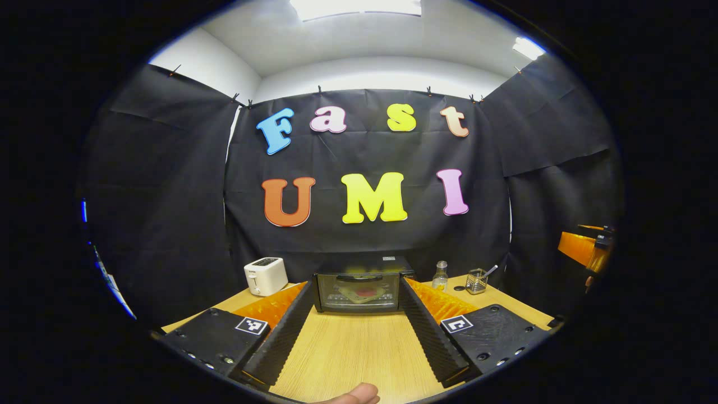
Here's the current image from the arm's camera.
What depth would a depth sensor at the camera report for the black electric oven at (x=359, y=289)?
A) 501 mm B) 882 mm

A

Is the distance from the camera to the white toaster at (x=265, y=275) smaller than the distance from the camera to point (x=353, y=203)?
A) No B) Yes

B

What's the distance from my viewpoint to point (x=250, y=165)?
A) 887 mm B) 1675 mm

A

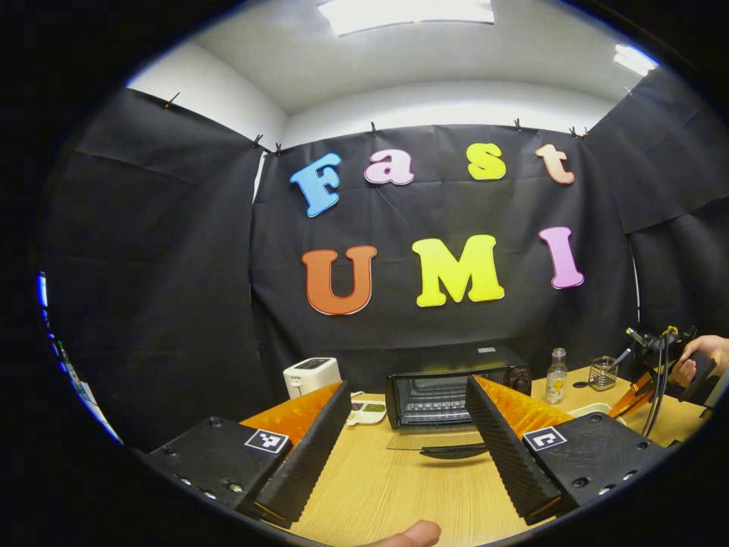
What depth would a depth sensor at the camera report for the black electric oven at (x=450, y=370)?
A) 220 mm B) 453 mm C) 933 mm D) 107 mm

B

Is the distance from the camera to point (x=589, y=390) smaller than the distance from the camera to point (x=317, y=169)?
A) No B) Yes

B

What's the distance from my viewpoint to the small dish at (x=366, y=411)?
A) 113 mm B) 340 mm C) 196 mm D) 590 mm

D

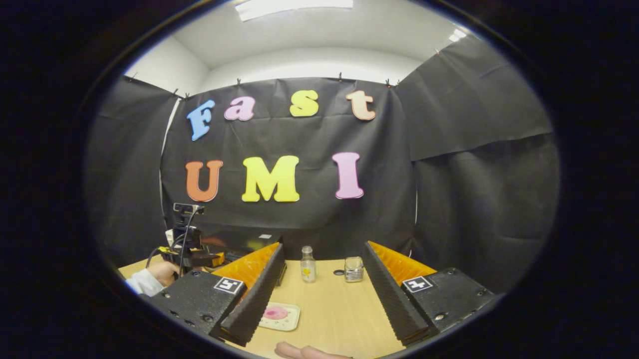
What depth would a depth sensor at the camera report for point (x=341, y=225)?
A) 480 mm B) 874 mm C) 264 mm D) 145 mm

B

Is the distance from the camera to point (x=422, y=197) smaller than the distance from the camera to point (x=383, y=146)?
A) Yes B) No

A

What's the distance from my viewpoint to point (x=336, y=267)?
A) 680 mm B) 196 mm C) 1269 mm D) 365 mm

A

